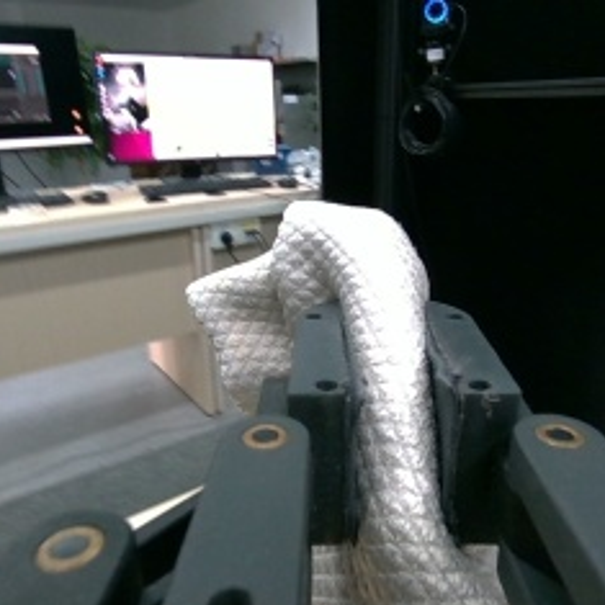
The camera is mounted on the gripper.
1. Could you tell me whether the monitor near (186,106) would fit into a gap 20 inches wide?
Yes
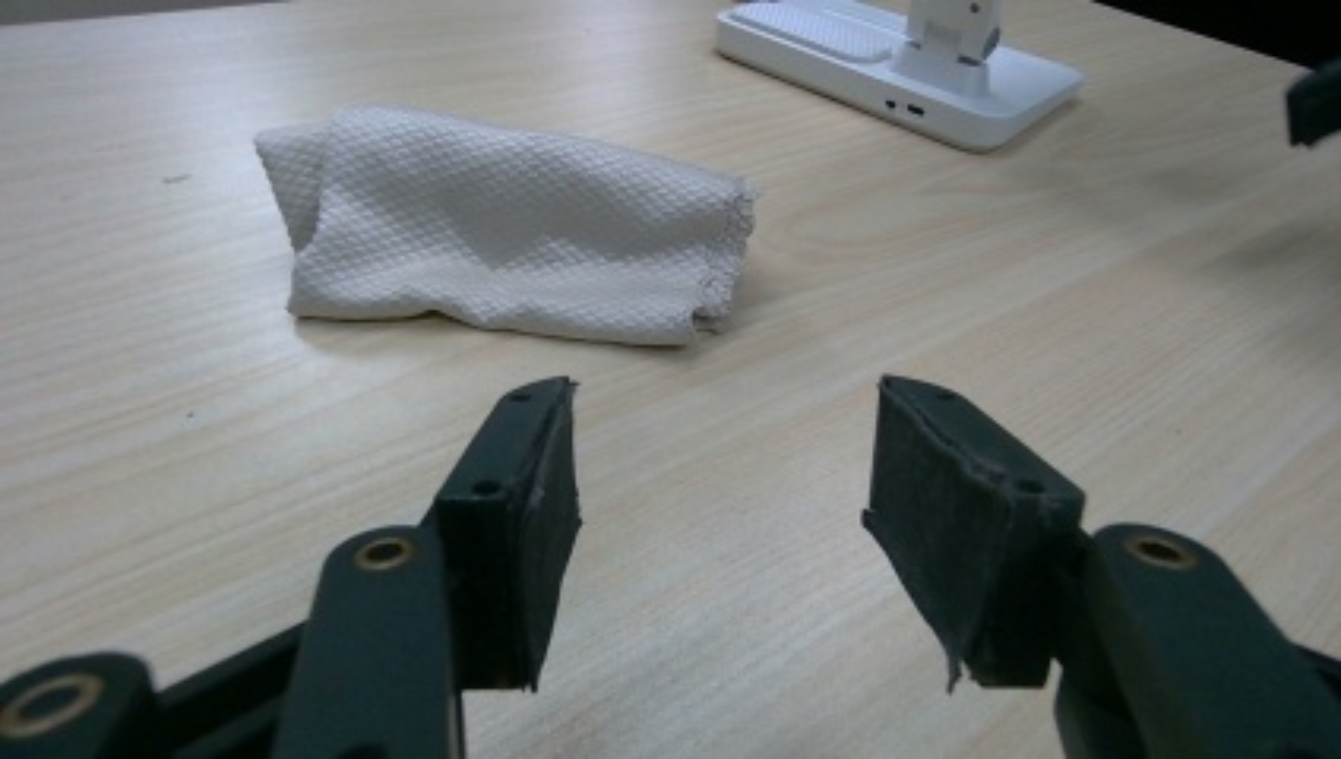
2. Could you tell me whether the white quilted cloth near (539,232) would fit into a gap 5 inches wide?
Yes
